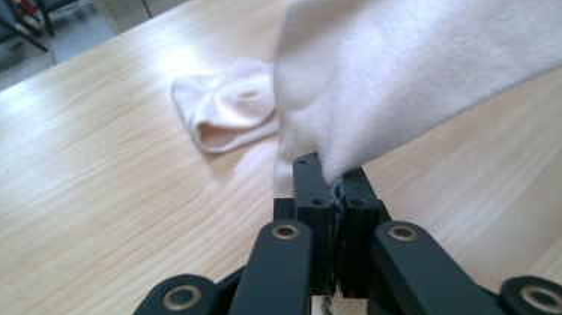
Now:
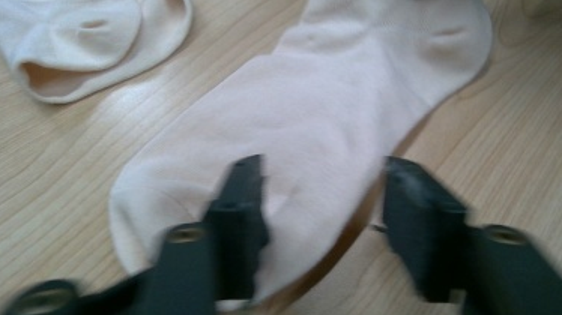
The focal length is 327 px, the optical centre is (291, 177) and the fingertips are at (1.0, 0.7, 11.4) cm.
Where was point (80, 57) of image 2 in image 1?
[235, 119]
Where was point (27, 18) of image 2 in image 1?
[201, 89]
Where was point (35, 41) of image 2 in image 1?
[206, 106]
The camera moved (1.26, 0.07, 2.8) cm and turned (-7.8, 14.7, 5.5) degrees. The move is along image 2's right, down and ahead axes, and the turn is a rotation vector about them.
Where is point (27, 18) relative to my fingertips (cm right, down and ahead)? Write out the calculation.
In image 1: (201, 89)
Lens distortion: small
Without the rotation = (201, 89) rotated by (7.8, -14.7, -5.5) degrees = (82, 40)
Disparity in x = 82 − 27 = 55 px
Pixels from centre = 82 − 291 = -209 px
Depth = (focal length × move right − pixels from centre × move ahead) ÷ disparity = (327 × 1.26 − (-209) × 2.8) ÷ 55 = (412.02 − (-585.2)) ÷ 55 = 997.22 ÷ 55 = 18.1 cm
Right of the camera ≈ -14.8 cm
Down from the camera ≈ -8.9 cm
Offset = (right, down, depth) − fingertips = (-14.8, -8.9, 18.1) − (1.0, 0.7, 11.4) = (-15.8, -9.6, 6.7) cm
Would the fingertips close on that exact spot? no
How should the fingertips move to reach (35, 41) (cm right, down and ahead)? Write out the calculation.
In image 1: (206, 106)
Lens distortion: small
Without the rotation = (206, 106) rotated by (7.8, -14.7, -5.5) degrees = (92, 61)
Disparity in x = 92 − 35 = 57 px
Pixels from centre = 92 − 291 = -199 px
Depth = (focal length × move right − pixels from centre × move ahead) ÷ disparity = (327 × 1.26 − (-199) × 2.8) ÷ 57 = (412.02 − (-557.2)) ÷ 57 = 969.22 ÷ 57 = 17.0 cm
Right of the camera ≈ -13.5 cm
Down from the camera ≈ -7.2 cm
Offset = (right, down, depth) − fingertips = (-13.5, -7.2, 17.0) − (1.0, 0.7, 11.4) = (-14.5, -7.9, 5.6) cm
Would the fingertips close on that exact spot? no
